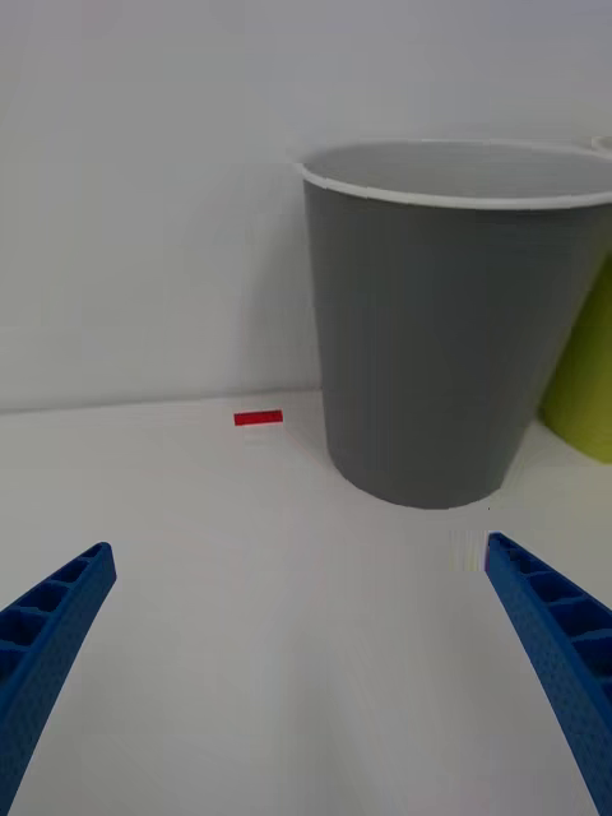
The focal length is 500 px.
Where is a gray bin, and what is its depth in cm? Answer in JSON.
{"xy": [440, 346], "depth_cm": 29.0}
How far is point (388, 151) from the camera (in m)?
0.387
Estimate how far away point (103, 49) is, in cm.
34.6
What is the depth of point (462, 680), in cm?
27.6
